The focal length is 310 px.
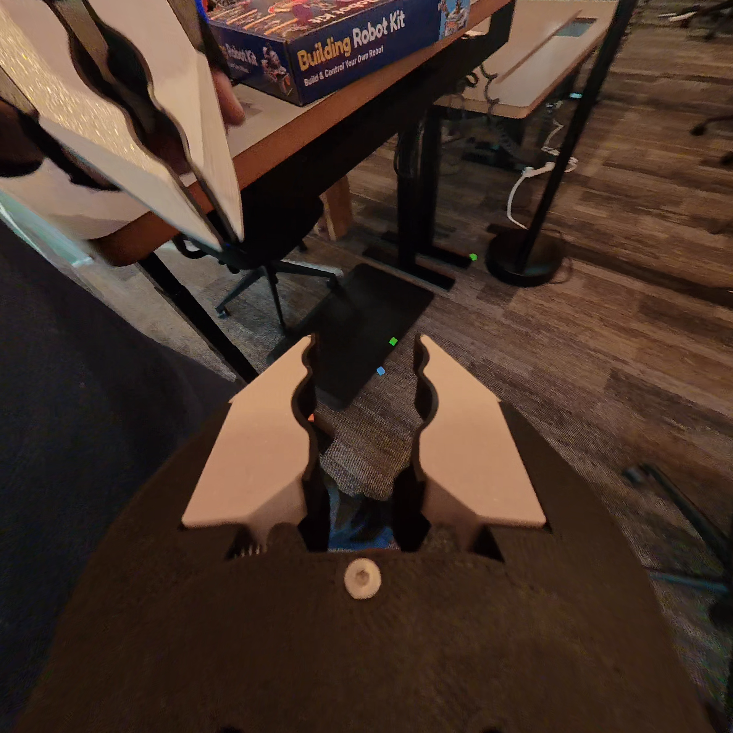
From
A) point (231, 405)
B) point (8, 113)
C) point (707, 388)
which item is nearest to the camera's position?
point (231, 405)

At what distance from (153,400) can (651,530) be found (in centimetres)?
143.0

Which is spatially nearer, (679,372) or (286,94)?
(286,94)

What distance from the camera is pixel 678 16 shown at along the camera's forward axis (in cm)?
320.3

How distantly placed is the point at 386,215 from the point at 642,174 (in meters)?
1.659

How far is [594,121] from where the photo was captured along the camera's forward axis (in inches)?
93.48

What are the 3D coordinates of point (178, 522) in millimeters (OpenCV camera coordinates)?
(-37, 31, 61)

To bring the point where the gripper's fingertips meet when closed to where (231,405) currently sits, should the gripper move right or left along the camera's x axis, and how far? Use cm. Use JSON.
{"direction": "left", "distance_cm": 4.0}

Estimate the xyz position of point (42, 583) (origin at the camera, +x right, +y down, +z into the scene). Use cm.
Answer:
(-13.7, 9.2, 13.0)

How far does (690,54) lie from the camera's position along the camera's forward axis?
281.0cm

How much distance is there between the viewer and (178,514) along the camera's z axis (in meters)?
0.062

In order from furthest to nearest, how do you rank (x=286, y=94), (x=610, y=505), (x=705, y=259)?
(x=705, y=259) → (x=610, y=505) → (x=286, y=94)

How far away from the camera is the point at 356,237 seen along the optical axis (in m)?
1.924

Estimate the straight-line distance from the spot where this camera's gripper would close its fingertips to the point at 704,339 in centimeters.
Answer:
188.8

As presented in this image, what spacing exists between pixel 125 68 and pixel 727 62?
189.18 inches

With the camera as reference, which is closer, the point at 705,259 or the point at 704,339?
the point at 704,339

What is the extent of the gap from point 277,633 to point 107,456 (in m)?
0.177

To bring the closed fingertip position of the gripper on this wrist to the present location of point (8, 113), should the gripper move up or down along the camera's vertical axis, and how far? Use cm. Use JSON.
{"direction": "up", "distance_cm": 10.6}

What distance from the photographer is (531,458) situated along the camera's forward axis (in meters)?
0.075

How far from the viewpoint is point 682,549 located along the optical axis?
0.968m

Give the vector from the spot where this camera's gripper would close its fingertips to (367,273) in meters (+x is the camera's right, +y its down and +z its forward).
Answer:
(0.005, -0.508, 1.585)

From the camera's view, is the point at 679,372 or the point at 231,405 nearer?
the point at 231,405

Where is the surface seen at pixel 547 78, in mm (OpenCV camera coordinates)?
(641, -1019, 1088)

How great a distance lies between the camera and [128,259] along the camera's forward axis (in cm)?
30.1

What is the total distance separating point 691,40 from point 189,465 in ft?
17.531

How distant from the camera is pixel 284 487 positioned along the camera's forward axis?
6.7cm

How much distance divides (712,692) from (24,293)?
1.552 m
